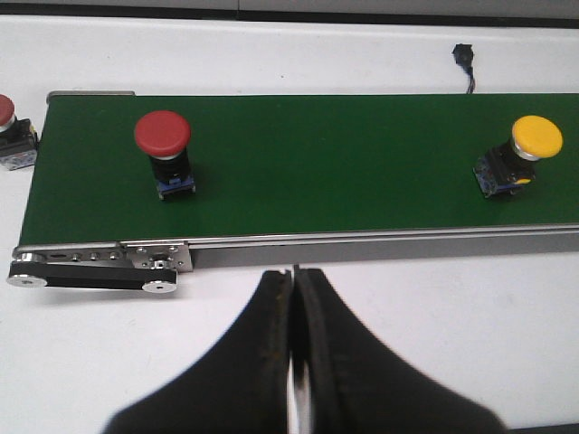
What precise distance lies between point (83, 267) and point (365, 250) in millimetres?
251

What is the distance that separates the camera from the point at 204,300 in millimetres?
400

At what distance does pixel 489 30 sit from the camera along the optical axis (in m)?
0.604

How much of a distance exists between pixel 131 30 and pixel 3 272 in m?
0.316

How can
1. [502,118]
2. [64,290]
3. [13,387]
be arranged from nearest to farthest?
[13,387] < [64,290] < [502,118]

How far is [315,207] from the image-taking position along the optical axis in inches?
14.79

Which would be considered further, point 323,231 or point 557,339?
point 557,339

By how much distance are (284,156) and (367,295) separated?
5.94 inches

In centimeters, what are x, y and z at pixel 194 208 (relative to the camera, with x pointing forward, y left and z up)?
(36.6, 7.9, -0.9)

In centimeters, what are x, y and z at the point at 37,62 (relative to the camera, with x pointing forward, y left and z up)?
(51.0, 28.8, 15.3)

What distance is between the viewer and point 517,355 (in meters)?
0.400

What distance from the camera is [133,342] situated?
1.240ft

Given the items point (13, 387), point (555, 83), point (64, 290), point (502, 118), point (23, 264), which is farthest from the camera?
point (555, 83)

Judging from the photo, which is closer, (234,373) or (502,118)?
(234,373)

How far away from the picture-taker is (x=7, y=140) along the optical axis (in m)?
0.410

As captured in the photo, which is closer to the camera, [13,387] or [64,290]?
[13,387]

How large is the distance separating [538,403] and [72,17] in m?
0.644

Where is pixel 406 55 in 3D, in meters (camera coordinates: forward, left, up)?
(0.568, -0.148, 0.180)

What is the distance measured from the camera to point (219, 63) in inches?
21.05

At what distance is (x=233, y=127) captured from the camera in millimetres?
408

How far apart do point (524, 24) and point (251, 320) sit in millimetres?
676

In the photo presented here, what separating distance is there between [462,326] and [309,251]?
155mm

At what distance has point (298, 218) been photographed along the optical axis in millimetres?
370
